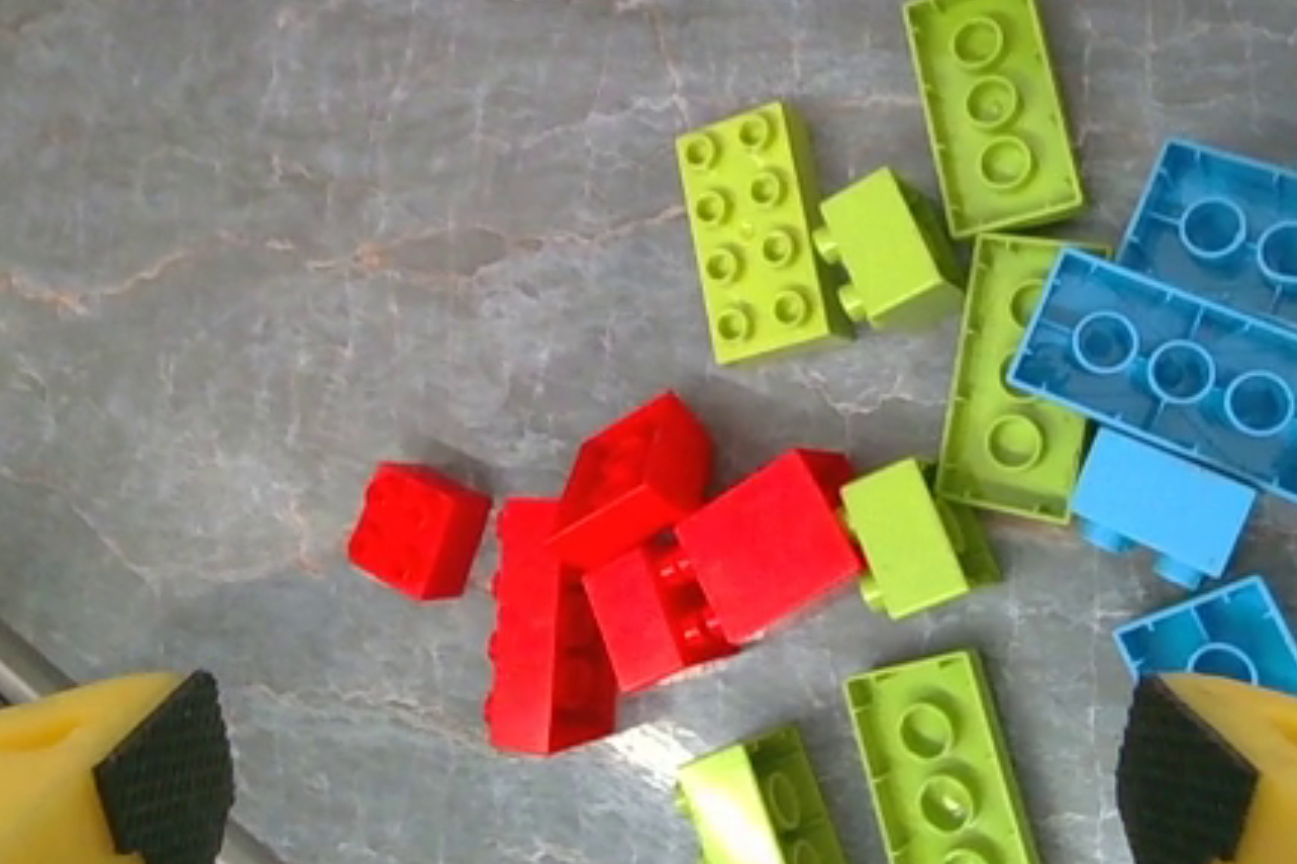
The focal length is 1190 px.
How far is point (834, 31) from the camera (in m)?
0.33
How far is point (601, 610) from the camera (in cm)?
29.6
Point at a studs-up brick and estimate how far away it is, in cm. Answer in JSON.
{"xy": [416, 541], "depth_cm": 34.3}
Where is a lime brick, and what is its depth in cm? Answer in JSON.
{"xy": [995, 116], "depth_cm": 29.3}
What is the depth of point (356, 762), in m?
0.36
